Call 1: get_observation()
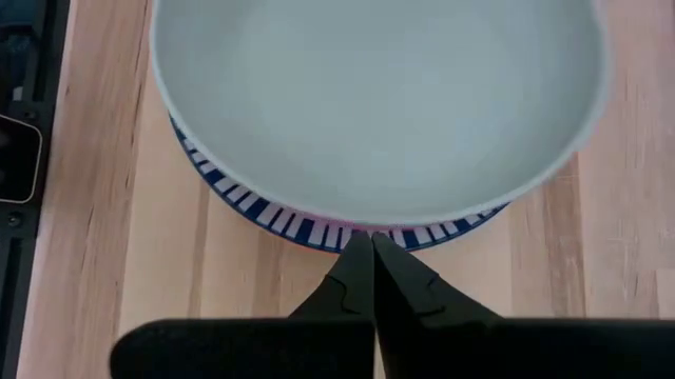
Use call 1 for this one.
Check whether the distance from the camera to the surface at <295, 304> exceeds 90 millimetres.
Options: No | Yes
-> Yes
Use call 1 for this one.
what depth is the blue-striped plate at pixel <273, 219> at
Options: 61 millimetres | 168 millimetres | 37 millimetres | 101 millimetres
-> 168 millimetres
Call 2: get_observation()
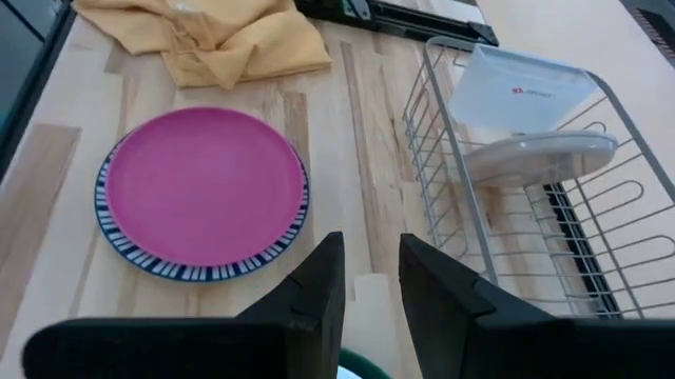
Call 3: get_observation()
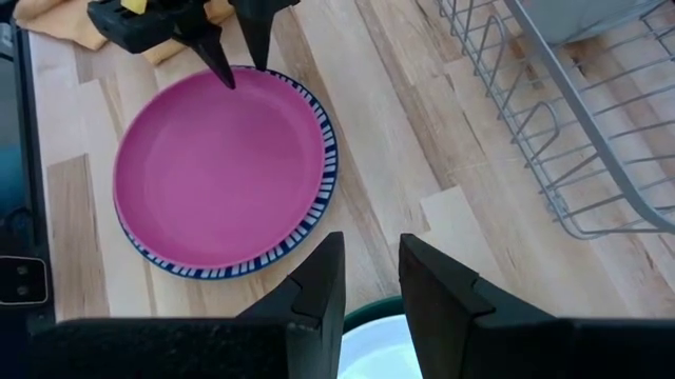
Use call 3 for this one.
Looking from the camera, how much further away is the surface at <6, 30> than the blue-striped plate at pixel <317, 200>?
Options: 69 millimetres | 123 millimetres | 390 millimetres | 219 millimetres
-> 123 millimetres
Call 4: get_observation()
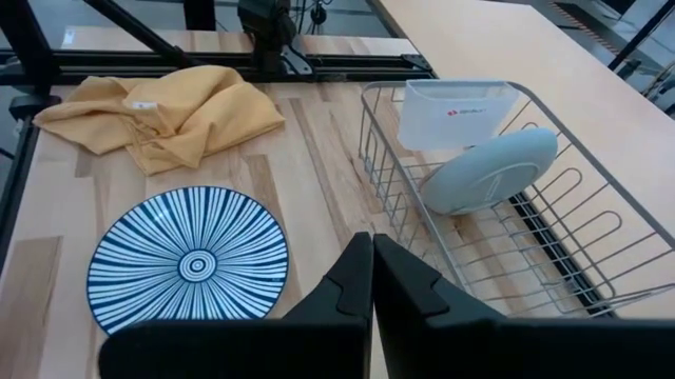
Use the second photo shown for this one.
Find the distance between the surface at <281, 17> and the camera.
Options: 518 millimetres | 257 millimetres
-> 518 millimetres
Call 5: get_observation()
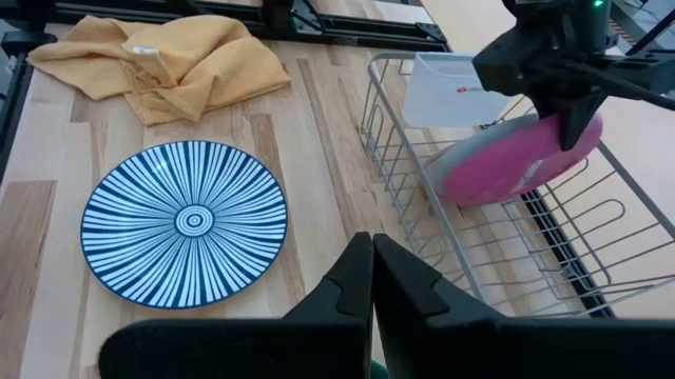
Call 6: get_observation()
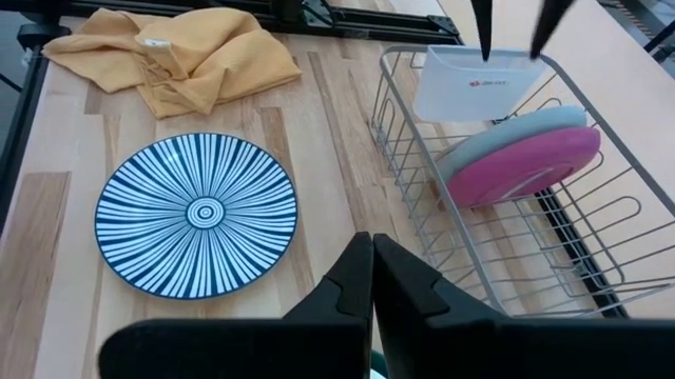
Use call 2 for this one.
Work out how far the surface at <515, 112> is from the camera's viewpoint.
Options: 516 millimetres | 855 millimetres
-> 516 millimetres
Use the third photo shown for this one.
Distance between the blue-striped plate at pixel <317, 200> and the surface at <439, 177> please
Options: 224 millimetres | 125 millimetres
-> 125 millimetres
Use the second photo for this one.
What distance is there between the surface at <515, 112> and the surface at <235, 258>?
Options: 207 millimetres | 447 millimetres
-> 447 millimetres
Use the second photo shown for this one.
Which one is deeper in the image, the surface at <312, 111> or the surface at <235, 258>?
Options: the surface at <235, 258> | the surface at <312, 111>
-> the surface at <312, 111>
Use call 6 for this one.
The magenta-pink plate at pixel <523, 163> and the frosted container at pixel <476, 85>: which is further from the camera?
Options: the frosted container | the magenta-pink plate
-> the frosted container
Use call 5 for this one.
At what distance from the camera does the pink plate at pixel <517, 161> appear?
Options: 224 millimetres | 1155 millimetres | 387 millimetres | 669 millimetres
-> 387 millimetres
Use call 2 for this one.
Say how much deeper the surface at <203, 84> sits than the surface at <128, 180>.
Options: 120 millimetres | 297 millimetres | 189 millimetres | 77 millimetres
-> 120 millimetres
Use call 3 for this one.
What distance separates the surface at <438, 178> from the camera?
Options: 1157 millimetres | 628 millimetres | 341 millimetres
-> 341 millimetres
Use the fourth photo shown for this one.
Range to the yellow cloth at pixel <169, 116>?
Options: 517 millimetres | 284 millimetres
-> 517 millimetres
